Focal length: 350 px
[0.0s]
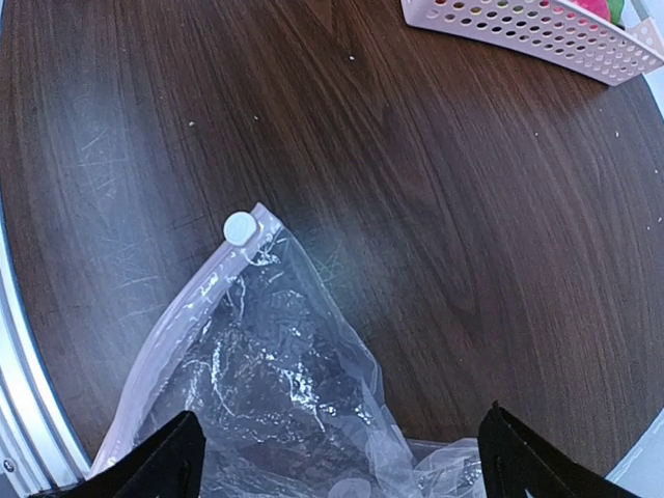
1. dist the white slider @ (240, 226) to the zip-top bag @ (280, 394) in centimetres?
Just about 10.3 centimeters.
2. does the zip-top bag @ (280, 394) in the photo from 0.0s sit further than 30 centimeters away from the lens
No.
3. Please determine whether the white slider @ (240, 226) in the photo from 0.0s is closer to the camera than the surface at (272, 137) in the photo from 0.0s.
Yes.
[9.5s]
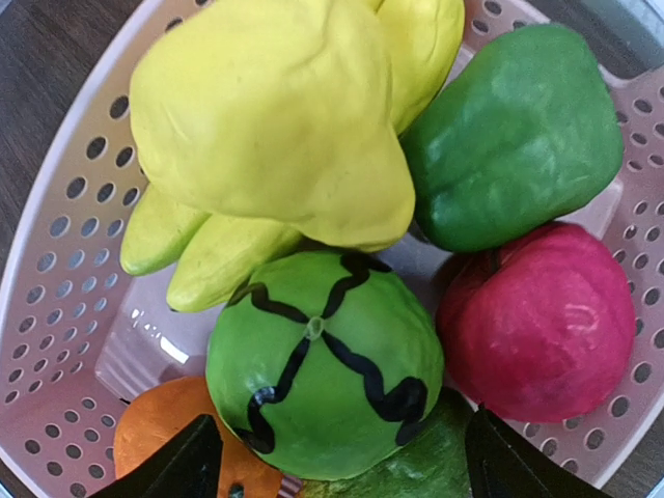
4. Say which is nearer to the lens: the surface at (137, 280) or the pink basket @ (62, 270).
The pink basket @ (62, 270), I think.
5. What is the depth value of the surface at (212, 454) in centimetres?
8.6 centimeters, roughly.
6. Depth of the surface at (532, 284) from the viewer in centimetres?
Estimated at 9.4 centimeters.
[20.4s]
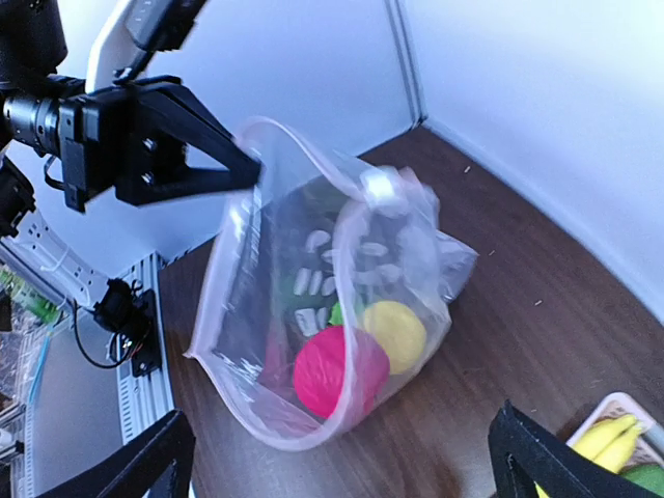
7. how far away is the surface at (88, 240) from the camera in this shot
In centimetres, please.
66.5 centimeters.
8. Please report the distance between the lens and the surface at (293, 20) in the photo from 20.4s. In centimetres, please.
56.7 centimeters.
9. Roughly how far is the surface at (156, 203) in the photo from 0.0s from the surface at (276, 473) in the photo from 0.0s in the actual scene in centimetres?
Close to 18.0 centimeters.
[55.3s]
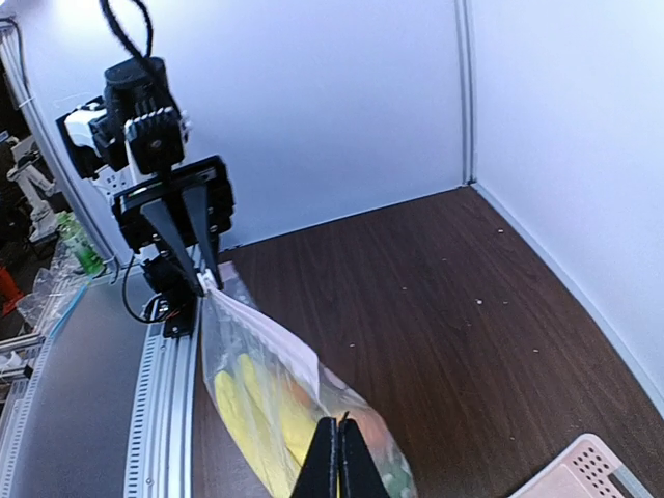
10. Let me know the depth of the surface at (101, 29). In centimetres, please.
50.9 centimeters, roughly.
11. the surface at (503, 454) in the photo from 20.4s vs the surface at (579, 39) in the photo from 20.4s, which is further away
The surface at (579, 39) in the photo from 20.4s is the more distant one.
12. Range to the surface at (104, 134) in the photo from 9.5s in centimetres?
It's roughly 9.4 centimeters from the lens.
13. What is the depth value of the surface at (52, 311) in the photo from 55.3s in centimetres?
About 75.7 centimeters from the camera.
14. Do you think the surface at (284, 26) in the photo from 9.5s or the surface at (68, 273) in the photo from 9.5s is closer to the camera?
The surface at (284, 26) in the photo from 9.5s is closer.
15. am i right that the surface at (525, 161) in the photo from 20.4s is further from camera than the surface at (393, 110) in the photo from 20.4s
No.
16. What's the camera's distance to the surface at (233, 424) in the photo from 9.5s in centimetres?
I'd estimate 8.9 centimeters.
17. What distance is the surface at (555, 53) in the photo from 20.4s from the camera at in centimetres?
It's 36.7 centimeters away.
